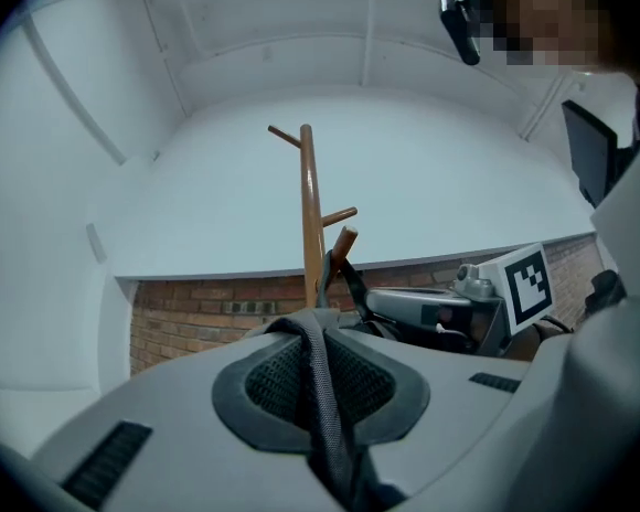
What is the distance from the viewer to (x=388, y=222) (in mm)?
594

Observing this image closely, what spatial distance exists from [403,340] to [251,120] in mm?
1379

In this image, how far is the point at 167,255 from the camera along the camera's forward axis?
580 mm

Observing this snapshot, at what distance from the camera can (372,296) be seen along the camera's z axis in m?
0.18

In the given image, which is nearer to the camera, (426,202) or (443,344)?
(443,344)

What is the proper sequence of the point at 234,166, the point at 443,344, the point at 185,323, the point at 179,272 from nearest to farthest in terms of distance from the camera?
the point at 443,344
the point at 179,272
the point at 185,323
the point at 234,166

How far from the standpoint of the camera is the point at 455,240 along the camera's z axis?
560mm

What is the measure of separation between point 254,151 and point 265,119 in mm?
372

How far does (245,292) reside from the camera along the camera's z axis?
664 millimetres

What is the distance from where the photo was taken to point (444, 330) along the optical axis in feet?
0.46

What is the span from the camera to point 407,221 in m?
0.59

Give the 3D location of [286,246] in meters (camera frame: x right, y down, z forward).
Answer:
(-0.118, -0.033, 0.573)

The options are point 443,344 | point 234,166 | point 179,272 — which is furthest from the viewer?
point 234,166

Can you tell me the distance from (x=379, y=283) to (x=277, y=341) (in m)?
0.64

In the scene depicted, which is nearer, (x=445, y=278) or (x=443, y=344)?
(x=443, y=344)

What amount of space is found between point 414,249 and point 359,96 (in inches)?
51.89

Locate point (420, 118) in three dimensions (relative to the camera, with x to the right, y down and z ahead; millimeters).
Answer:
(741, -989, 881)

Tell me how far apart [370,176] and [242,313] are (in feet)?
2.65

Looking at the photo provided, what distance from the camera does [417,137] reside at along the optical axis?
2.586 feet

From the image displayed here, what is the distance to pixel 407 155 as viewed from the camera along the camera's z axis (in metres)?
0.73

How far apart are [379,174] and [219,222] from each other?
724 mm

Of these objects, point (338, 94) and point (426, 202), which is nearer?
point (426, 202)

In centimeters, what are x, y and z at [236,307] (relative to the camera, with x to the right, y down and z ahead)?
(-34.9, 21.9, 64.5)
